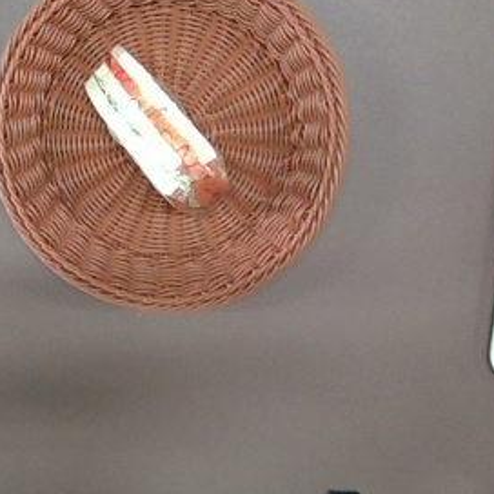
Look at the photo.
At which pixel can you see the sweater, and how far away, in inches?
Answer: I can't find the sweater in this picture.
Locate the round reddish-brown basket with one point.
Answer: (x=46, y=233)
